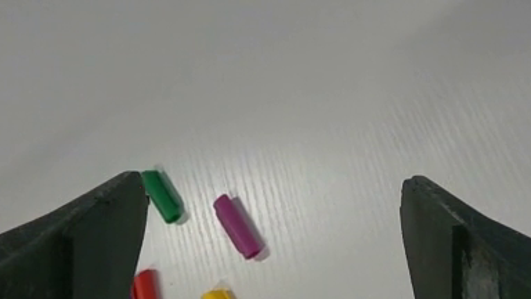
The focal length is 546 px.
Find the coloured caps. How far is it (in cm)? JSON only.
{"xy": [238, 225], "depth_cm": 32.8}
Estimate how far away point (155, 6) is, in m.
0.41
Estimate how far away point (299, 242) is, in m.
0.32
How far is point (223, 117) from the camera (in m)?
0.36
